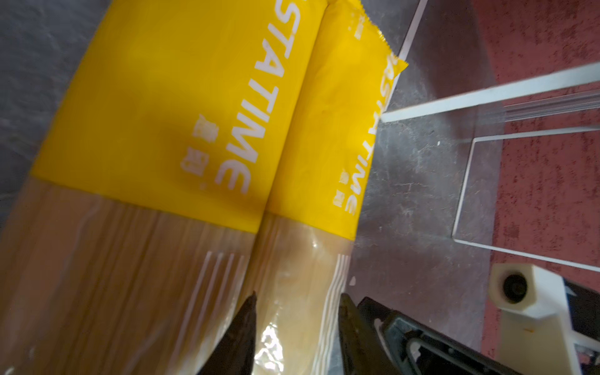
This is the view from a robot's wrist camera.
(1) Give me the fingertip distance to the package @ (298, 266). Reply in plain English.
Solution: Estimated at 2.4 cm.
